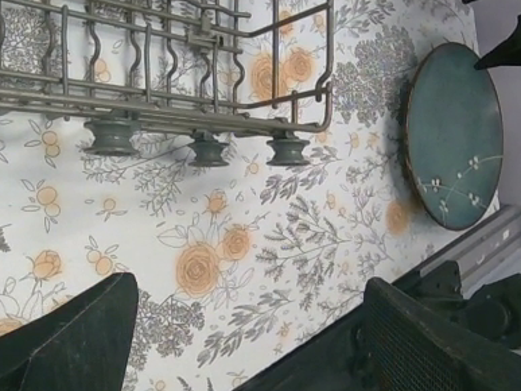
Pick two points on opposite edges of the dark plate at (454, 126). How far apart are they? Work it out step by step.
Actual size ~ 21.0 cm
Opposite edges: (453, 43), (453, 229)
Size in pixels = 229 - 43 = 186 px
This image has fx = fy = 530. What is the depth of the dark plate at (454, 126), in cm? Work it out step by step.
Depth = focal length * actual size / size in pixels = 530 * 21.0 / 186 = 59.8 cm
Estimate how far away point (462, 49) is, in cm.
60.0
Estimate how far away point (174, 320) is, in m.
0.399
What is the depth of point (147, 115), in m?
0.296
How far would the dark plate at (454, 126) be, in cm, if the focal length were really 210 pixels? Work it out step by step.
Depth = focal length * actual size / size in pixels = 210 * 21.0 / 186 = 23.7 cm
